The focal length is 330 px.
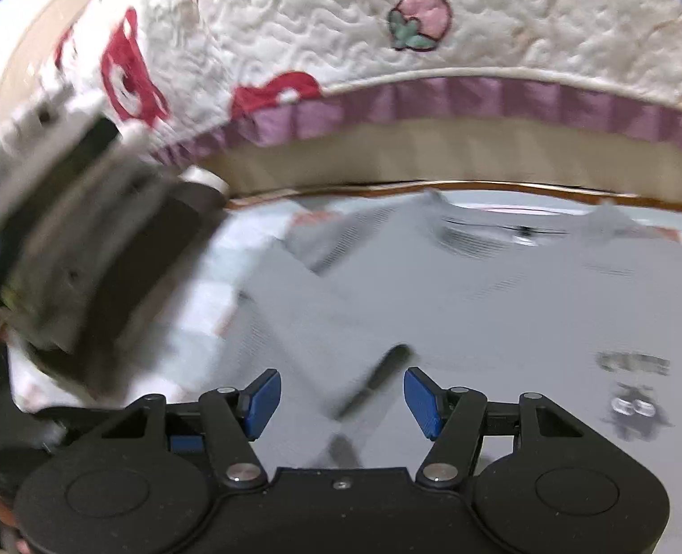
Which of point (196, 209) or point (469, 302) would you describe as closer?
point (469, 302)

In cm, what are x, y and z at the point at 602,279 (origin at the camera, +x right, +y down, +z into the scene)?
(21.3, -0.3, 21.5)

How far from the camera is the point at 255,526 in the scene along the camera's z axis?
0.042 metres

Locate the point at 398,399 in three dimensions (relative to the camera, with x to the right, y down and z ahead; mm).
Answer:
(37, 79, 205)

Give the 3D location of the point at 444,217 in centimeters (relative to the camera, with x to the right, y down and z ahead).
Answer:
(10.0, -5.8, 31.3)

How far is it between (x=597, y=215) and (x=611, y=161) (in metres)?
0.073

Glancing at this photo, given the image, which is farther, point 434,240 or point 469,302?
point 434,240

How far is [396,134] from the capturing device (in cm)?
36.0

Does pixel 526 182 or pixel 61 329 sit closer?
pixel 61 329

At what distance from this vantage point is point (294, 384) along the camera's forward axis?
0.233 m

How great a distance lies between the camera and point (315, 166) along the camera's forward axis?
0.436m

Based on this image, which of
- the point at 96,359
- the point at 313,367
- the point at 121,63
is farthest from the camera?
the point at 121,63

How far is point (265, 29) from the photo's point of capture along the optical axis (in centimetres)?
30.3

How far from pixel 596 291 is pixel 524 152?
0.175m

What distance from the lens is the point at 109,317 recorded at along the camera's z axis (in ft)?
1.006

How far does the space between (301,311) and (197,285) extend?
17.9 centimetres

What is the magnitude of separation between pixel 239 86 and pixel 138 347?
339mm

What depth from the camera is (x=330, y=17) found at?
277 millimetres

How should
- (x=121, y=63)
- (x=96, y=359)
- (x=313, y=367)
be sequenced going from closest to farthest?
(x=313, y=367)
(x=96, y=359)
(x=121, y=63)

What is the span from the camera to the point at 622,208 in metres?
0.259

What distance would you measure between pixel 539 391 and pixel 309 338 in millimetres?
171

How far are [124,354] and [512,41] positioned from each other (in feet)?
1.702

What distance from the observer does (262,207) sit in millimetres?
462
